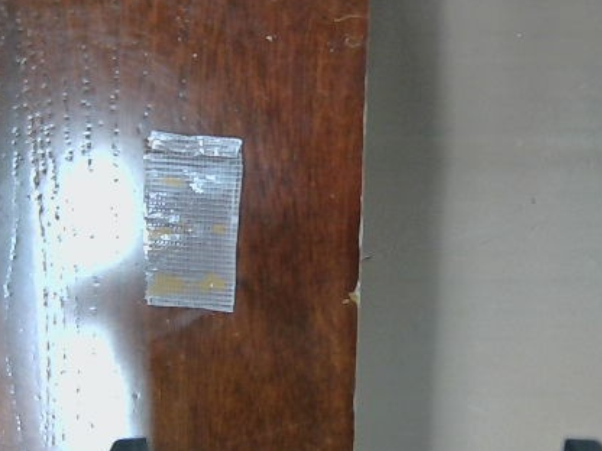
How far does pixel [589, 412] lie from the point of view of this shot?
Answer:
18.2 inches
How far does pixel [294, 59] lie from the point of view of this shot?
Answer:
8.6 inches
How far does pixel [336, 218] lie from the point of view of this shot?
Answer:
9.0 inches
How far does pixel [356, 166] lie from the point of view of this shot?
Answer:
8.9 inches
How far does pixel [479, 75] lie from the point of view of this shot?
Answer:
16.5 inches
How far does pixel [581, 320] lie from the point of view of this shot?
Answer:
17.7 inches
